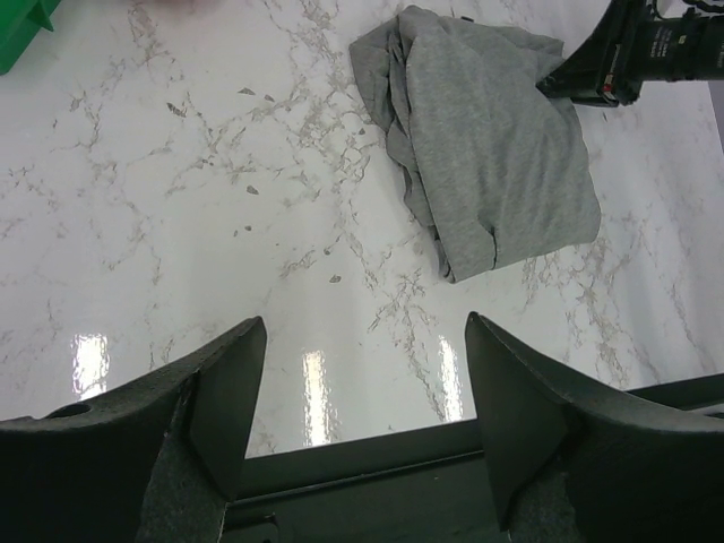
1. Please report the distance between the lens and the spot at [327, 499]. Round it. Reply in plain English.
The camera is 36 centimeters from the spot at [327, 499].
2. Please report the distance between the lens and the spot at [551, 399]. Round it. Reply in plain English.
The camera is 8 centimeters from the spot at [551, 399].
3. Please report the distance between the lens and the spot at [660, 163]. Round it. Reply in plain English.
The camera is 63 centimeters from the spot at [660, 163].
